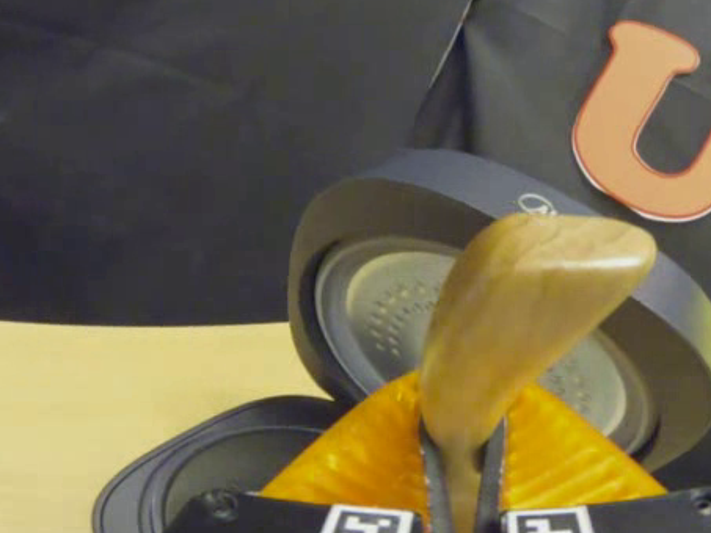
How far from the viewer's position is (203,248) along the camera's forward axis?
1019 millimetres

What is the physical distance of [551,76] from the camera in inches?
29.30

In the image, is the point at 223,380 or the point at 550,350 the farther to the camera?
the point at 223,380

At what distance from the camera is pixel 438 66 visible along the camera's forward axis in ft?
2.724

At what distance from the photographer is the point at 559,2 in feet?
2.362

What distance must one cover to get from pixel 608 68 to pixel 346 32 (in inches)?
17.55

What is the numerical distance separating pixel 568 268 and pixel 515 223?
0.014 meters

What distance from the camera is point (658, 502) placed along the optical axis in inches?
2.60

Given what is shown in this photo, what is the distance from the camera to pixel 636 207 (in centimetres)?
67.1

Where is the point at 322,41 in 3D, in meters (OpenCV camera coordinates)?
(-0.068, -0.425, 0.773)

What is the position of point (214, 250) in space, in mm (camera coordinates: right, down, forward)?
(-291, -29, 1012)

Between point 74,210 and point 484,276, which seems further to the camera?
point 74,210

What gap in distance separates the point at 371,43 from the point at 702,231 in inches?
24.69

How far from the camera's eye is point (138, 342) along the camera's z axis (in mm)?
547

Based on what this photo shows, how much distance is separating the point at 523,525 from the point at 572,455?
0.032 meters

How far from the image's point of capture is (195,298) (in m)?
1.085

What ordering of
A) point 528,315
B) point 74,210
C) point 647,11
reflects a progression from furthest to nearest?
point 74,210
point 647,11
point 528,315

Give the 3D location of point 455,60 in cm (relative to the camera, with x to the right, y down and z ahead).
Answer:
(17.7, -42.6, 83.5)

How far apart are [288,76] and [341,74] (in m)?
0.101

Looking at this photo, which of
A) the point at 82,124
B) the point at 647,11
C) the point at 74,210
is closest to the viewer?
the point at 647,11

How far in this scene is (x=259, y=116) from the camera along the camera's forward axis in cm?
86.3

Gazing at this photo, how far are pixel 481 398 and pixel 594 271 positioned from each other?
0.041m

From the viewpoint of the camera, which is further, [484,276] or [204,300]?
[204,300]
